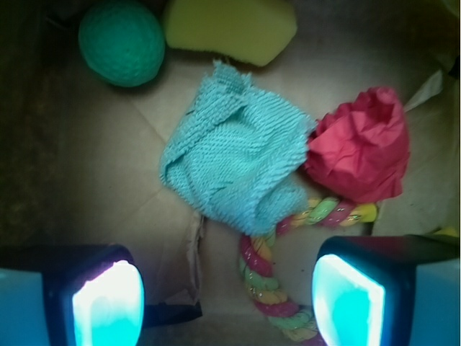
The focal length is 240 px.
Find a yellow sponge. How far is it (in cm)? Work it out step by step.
Location: (247, 30)
Endpoints: (165, 33), (294, 33)
Span in pixels = 294 - 165 = 129 px
True span ≈ 6.6 cm
Distance from the camera = focal length · true span / span in pixels = 240 · 6.6 / 129 = 12.3 cm
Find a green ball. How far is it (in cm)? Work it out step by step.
Location: (120, 34)
Endpoints: (79, 43), (164, 43)
Span in pixels = 164 - 79 = 85 px
True span ≈ 4.0 cm
Distance from the camera = focal length · true span / span in pixels = 240 · 4.0 / 85 = 11.3 cm
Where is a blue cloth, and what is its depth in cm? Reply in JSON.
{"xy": [234, 149], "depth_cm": 11.5}
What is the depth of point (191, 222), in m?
0.131
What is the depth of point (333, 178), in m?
0.108
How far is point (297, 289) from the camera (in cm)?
14.2
